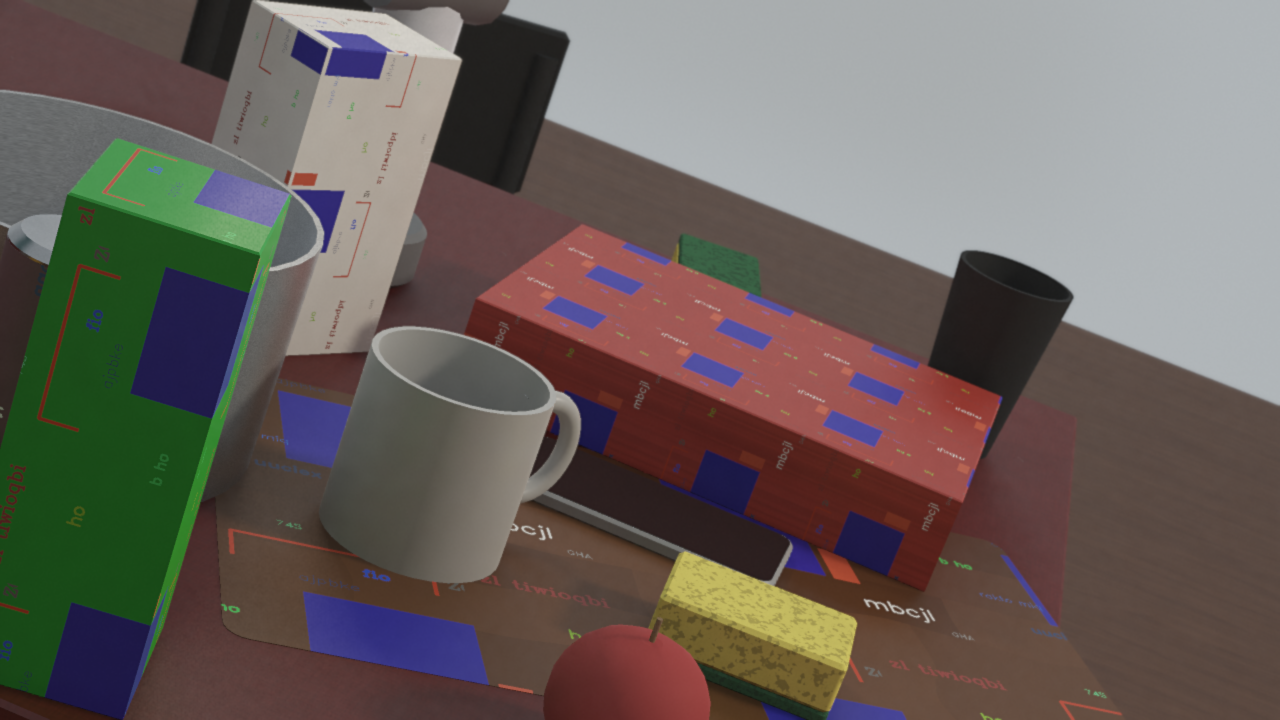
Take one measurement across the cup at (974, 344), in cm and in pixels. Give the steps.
True size ≈ 6.3 cm
Endpoints: (939, 325), (1030, 375)
Size in pixels = √((1030 - 939)² + (375 - 325)²) = 104 px
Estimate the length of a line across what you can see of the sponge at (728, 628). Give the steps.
True size ≈ 8.7 cm
Endpoints: (659, 601), (844, 674)
Size in pixels = √((844 - 659)² + (674 - 601)²) = 199 px
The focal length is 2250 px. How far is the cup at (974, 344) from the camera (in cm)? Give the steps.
Distance = focal length · true size / size in pixels = 2250 · 6.3 / 104 = 136.3 cm
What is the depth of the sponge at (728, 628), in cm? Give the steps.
Distance = focal length · true size / size in pixels = 2250 · 8.7 / 199 = 98.4 cm
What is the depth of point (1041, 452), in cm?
145.8
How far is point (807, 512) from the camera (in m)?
1.18
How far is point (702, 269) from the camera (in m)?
1.46
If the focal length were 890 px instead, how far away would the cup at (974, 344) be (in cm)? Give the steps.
Distance = focal length · true size / size in pixels = 890 · 6.3 / 104 = 53.9 cm
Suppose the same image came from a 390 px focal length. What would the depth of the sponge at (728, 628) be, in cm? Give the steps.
Distance = focal length · true size / size in pixels = 390 · 8.7 / 199 = 17.1 cm
